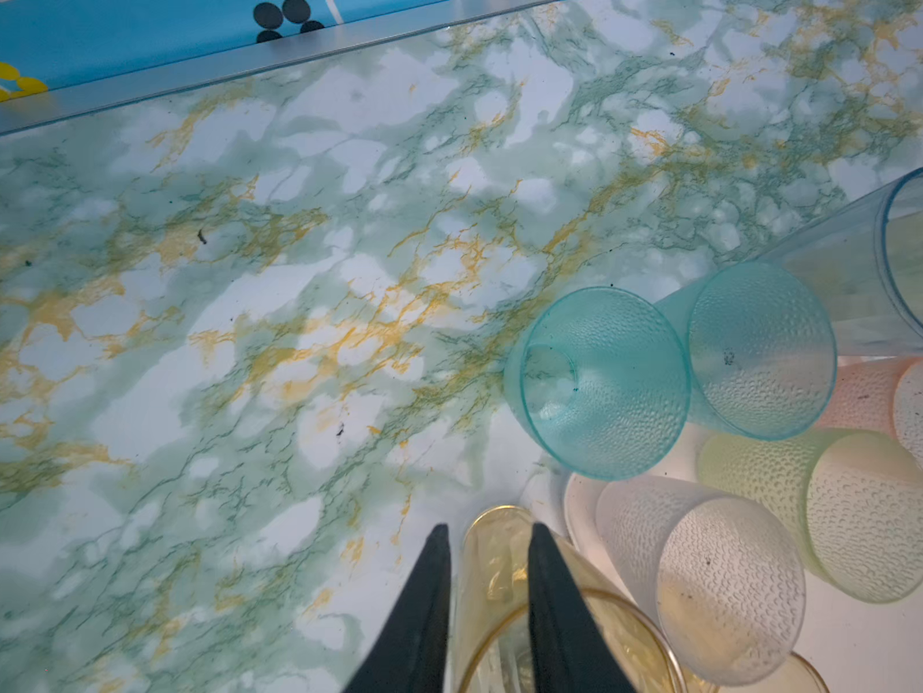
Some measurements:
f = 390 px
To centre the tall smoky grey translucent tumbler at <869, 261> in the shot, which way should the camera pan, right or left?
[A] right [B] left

A

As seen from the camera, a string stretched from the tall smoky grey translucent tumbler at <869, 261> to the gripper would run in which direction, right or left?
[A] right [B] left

B

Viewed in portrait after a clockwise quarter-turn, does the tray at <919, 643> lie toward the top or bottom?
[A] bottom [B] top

A

